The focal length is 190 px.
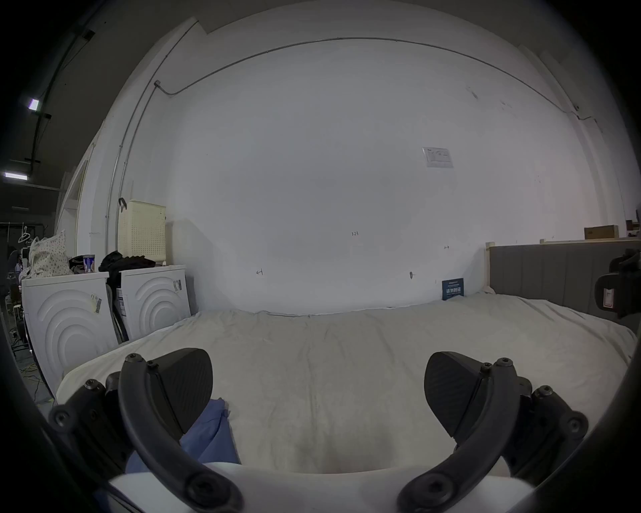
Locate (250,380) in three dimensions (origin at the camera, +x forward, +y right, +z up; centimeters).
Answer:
(43.5, -19.6, -34.4)

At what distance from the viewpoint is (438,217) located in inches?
42.64

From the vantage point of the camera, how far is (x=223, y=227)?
1277mm

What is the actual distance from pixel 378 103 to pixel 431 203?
0.883 m

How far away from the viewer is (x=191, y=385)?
0.058m

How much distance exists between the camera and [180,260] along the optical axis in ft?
4.412

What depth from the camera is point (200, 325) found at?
84.4 cm

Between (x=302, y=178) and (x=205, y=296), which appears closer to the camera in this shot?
(x=302, y=178)

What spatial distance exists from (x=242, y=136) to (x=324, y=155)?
0.715 metres

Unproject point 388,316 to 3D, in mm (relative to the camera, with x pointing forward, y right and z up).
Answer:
(916, 348, -303)

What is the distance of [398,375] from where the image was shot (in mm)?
417

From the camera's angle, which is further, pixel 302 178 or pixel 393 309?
pixel 302 178

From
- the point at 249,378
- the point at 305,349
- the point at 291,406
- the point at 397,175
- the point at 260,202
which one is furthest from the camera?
the point at 260,202

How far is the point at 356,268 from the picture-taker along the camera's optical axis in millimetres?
1156

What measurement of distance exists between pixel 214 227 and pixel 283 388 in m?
1.262

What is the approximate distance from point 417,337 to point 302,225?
0.907 m

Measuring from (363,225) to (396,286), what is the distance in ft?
1.414

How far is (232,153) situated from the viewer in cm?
126.0

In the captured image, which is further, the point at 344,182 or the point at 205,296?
the point at 205,296

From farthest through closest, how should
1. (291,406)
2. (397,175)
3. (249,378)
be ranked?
1. (397,175)
2. (249,378)
3. (291,406)

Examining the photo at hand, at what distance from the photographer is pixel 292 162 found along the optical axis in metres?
1.198

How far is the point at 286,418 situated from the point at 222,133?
1.881 m

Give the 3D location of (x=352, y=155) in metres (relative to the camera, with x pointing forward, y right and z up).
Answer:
(1.146, 0.211, 0.680)
